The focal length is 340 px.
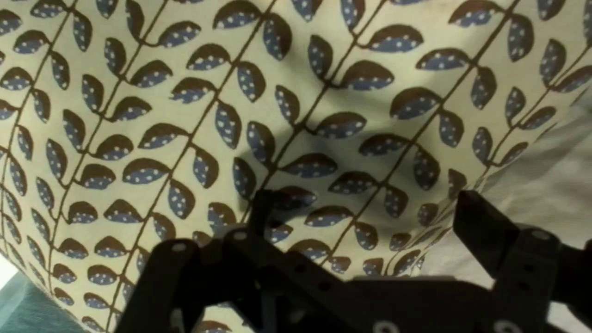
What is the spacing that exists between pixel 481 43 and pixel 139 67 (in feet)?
0.492

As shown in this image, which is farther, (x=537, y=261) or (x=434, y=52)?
(x=434, y=52)

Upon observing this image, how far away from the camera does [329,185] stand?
0.157 meters

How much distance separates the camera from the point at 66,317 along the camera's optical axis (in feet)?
1.130

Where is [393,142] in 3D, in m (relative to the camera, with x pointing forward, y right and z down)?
(0.151, 0.042, -0.011)

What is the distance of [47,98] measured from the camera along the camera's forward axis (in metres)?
0.170

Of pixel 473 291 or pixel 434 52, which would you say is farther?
pixel 434 52

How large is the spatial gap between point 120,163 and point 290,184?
0.280 feet

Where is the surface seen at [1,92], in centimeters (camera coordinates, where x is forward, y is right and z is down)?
(17.5, -15.3, -3.9)

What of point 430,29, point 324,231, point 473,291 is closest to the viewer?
point 473,291

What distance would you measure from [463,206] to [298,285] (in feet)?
0.331

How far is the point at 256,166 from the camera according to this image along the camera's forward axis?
0.157 meters

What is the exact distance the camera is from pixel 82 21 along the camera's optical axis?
157 mm

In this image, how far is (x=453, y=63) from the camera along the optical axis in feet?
0.464

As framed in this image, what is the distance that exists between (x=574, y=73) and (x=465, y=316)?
138mm

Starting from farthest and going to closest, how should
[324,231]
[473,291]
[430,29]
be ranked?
[324,231]
[430,29]
[473,291]

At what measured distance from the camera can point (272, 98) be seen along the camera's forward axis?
0.149m

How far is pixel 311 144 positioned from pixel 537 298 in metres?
0.097

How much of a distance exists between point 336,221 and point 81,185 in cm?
13.1

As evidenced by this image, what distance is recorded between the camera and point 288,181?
6.18 inches

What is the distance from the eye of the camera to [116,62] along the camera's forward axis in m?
0.157

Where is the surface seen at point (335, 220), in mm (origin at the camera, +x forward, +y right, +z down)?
(163, 18, 25)

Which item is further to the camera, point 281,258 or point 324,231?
point 324,231
